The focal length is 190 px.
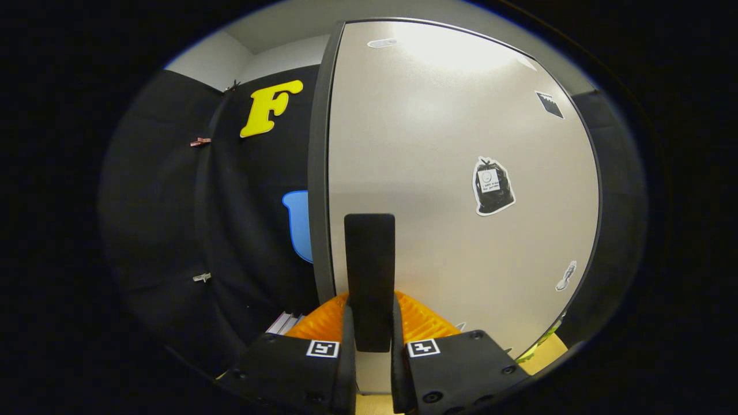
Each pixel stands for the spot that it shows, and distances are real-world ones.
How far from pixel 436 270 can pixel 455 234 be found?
1.46 inches

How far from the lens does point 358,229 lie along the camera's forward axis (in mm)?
106

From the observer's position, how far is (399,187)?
14.1 cm

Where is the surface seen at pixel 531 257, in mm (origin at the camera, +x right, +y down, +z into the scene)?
(160, 50, 136)

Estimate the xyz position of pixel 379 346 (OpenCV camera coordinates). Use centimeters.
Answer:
(0.5, 11.3, 10.9)

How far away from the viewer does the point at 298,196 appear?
0.64 m

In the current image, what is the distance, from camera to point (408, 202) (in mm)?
142

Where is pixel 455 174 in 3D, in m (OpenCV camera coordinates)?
(0.065, -0.037, 0.136)

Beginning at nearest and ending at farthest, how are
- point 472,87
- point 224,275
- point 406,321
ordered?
point 406,321
point 472,87
point 224,275

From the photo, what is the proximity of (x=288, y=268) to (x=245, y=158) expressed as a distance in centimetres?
55.6

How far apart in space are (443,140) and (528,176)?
0.09 metres

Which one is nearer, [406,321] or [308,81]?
[406,321]

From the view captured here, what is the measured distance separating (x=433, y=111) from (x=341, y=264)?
0.17 metres

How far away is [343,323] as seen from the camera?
9.1cm

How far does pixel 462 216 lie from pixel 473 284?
0.07 meters

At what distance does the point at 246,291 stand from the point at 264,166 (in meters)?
0.59

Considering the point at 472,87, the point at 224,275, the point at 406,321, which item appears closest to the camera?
the point at 406,321

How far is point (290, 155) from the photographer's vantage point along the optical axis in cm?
64.9

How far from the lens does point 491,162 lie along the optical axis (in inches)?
5.18

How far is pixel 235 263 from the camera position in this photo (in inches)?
23.49

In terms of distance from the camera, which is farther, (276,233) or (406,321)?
(276,233)

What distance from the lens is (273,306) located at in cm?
60.9

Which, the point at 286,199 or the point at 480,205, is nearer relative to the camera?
the point at 480,205
